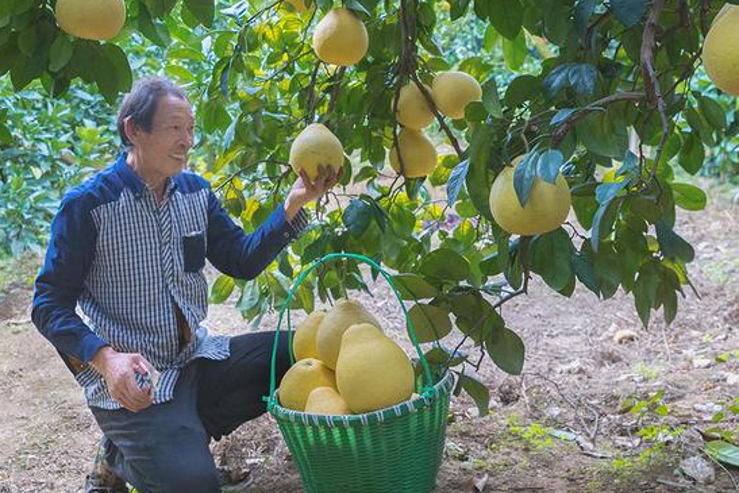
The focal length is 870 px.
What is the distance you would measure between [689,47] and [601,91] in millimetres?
198

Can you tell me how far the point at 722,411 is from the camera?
2.70m

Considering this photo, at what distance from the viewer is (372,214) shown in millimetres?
2112

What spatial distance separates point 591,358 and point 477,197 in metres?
2.15

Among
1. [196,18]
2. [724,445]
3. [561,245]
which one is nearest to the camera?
[561,245]

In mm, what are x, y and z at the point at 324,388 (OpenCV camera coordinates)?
(-100, 319, 1955)

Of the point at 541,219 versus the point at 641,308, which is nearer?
the point at 541,219

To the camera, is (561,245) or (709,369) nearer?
(561,245)

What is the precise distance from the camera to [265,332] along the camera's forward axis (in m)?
2.65

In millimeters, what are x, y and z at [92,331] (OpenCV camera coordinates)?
(-705, 217, 2219)

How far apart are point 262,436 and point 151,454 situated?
55 cm

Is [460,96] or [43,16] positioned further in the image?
[460,96]

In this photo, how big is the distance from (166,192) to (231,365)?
53 cm

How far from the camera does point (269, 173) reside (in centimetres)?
265

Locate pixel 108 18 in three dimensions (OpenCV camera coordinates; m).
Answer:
(-0.48, -0.42, 1.61)

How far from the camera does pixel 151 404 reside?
2.32m

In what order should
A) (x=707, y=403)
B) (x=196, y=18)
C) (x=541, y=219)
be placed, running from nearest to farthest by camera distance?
1. (x=541, y=219)
2. (x=196, y=18)
3. (x=707, y=403)

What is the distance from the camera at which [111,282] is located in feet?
7.71

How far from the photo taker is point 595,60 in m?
1.60

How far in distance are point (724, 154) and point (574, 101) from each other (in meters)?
4.75

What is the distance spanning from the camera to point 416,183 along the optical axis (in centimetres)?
245

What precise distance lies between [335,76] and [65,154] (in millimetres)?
2625

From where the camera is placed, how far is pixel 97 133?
14.6 feet
